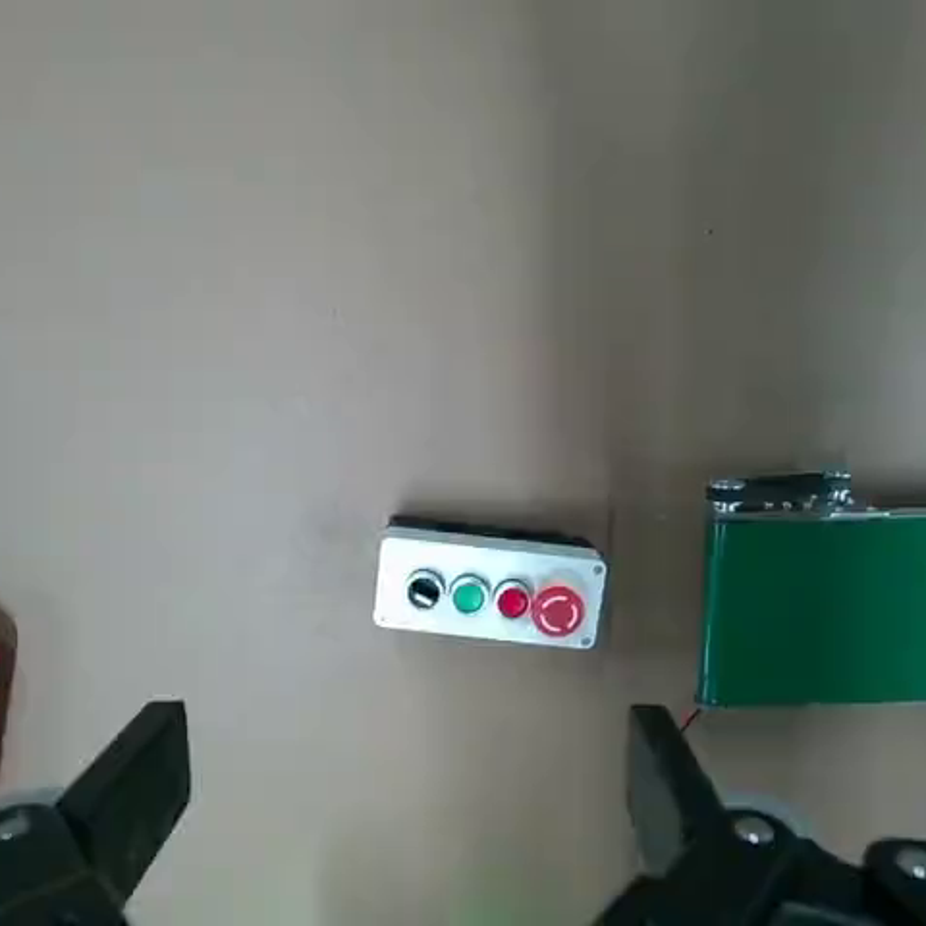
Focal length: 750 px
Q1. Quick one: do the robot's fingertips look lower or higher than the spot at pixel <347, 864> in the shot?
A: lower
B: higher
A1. B: higher

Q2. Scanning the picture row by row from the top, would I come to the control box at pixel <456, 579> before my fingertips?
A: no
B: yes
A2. B: yes

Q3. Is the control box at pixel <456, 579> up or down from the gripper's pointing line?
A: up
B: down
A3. B: down

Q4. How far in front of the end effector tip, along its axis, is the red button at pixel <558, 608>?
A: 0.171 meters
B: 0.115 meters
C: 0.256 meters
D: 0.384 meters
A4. D: 0.384 meters

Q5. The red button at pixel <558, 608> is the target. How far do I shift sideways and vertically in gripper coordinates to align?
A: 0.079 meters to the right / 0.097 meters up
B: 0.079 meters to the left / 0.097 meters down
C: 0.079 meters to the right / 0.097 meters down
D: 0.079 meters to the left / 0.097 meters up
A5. C: 0.079 meters to the right / 0.097 meters down

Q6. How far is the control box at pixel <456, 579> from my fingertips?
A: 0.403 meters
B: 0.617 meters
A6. A: 0.403 meters

